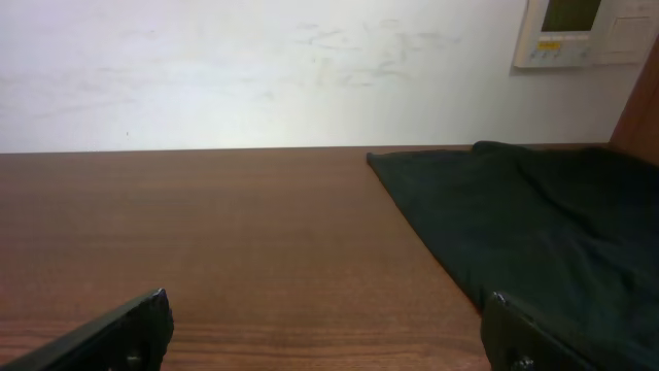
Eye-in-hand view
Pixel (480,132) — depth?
Somewhere near 0.63 meters.
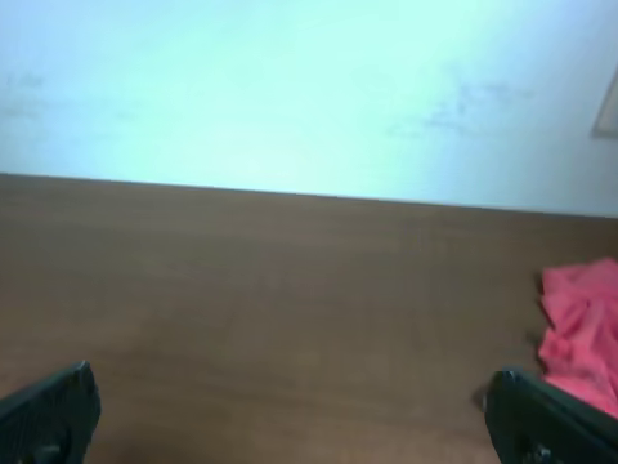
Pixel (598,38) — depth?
Somewhere near 0.55 meters.
